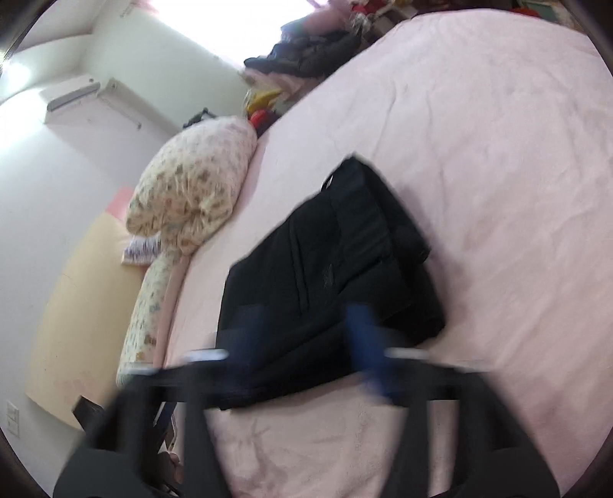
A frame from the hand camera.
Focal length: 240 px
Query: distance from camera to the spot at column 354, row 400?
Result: 17.4 cm.
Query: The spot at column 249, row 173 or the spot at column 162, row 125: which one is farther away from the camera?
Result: The spot at column 162, row 125.
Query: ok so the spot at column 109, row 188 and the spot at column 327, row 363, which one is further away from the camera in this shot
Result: The spot at column 109, row 188.
